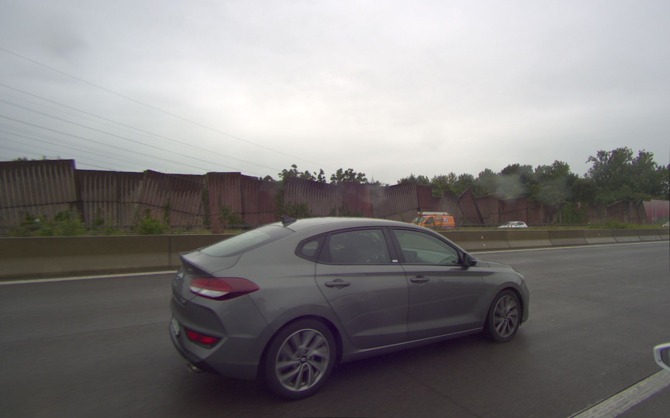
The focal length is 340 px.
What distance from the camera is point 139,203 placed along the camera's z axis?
2694 centimetres

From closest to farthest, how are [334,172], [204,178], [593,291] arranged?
[593,291]
[204,178]
[334,172]

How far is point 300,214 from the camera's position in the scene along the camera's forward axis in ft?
110

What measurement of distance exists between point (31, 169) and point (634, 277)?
32.4m

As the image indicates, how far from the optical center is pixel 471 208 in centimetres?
4645

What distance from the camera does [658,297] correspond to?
6208 millimetres

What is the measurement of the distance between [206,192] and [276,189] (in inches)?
253

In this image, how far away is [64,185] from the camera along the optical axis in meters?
24.6

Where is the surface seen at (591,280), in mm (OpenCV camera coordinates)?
(5836, 1532, 7891)

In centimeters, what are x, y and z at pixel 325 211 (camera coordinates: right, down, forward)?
(-127, -2, 3511)

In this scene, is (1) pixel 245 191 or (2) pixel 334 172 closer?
(1) pixel 245 191

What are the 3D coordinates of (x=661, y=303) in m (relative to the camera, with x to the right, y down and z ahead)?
(5.57, 1.51, 5.90)

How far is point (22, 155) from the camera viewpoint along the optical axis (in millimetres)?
28937

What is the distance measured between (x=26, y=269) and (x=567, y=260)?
47.7ft

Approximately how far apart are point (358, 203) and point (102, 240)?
99.9 feet

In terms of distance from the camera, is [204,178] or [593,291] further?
[204,178]

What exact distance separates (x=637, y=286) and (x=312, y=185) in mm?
28990

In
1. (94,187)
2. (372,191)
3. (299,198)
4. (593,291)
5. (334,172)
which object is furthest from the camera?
(334,172)

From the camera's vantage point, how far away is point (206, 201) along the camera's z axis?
2957 centimetres

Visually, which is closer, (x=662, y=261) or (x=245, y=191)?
(x=662, y=261)

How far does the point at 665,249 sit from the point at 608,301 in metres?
13.8

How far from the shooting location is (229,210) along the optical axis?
3024cm

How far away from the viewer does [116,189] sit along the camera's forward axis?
26336mm
